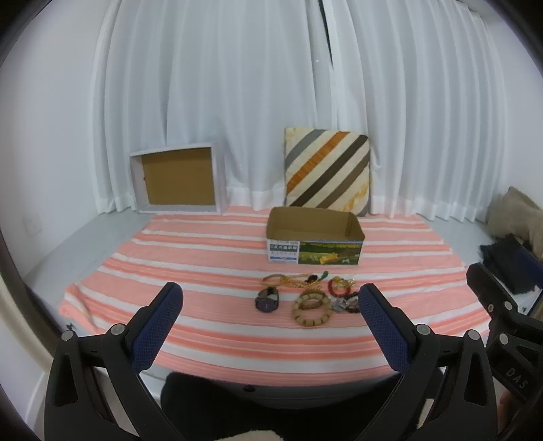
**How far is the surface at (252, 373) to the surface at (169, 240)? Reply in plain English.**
roughly 55.9 cm

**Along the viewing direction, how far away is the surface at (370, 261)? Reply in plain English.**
It's roughly 59.6 cm from the lens.

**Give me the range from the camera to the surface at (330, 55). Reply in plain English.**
Close to 67.5 cm.

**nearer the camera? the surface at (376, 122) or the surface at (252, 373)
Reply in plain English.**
The surface at (252, 373).

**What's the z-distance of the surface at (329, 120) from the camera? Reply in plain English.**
83.5 cm from the camera.

